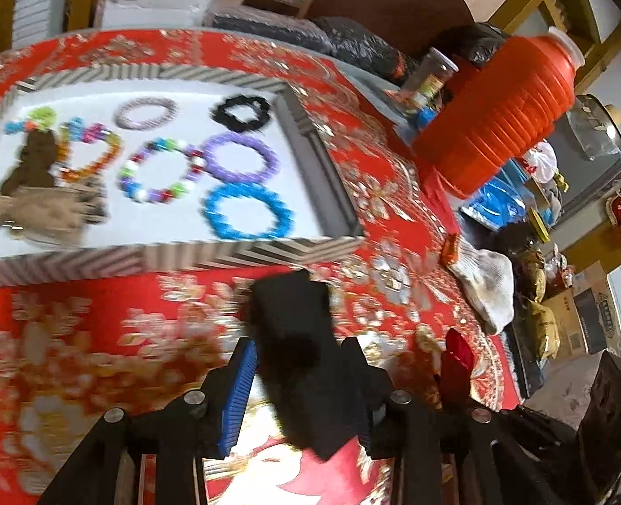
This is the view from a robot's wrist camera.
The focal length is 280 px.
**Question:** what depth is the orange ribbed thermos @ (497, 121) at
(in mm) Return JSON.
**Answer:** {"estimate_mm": 263}

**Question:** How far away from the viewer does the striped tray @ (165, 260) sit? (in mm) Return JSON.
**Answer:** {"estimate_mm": 136}

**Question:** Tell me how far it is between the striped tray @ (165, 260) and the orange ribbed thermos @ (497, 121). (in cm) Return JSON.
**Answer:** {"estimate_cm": 38.3}

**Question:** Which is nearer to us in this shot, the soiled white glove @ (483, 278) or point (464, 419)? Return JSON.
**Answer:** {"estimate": "point (464, 419)"}

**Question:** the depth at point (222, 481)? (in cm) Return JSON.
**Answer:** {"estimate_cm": 10.4}

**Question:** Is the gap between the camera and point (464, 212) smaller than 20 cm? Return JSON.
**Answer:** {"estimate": false}

